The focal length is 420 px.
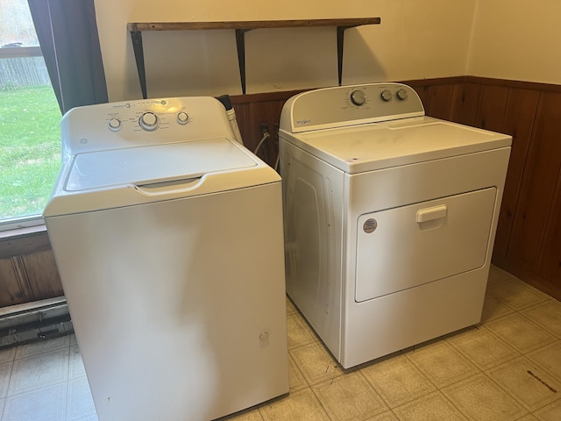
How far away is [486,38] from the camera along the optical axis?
2.13 m

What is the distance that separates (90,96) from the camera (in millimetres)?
1574

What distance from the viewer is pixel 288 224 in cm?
184

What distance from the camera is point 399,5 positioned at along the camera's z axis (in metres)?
2.04

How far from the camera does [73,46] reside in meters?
1.50

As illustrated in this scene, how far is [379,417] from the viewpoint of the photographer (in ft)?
4.72

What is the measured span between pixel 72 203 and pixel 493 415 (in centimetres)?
149

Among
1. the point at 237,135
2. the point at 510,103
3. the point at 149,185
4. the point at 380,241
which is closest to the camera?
the point at 149,185

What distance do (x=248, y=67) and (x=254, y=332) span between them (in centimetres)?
118

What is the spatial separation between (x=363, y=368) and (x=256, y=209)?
874mm

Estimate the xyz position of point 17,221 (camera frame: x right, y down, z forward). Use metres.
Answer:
(-1.15, 0.05, 1.83)

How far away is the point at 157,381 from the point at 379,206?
0.89 metres

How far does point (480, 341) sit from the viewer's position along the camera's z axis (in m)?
1.76

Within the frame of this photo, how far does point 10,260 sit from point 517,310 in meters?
2.28

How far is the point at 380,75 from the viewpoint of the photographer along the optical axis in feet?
7.03

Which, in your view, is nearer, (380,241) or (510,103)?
(380,241)

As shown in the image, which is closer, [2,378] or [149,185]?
[149,185]

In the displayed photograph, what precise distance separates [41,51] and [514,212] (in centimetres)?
226

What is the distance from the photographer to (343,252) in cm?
142

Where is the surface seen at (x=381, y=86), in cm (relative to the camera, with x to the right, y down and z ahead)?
(45, -55, 183)

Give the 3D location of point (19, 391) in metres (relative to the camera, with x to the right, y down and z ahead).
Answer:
(-1.00, 0.69, 1.60)

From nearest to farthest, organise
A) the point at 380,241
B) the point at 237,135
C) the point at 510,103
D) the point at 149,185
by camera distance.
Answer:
the point at 149,185 → the point at 380,241 → the point at 237,135 → the point at 510,103

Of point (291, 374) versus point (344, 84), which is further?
point (344, 84)
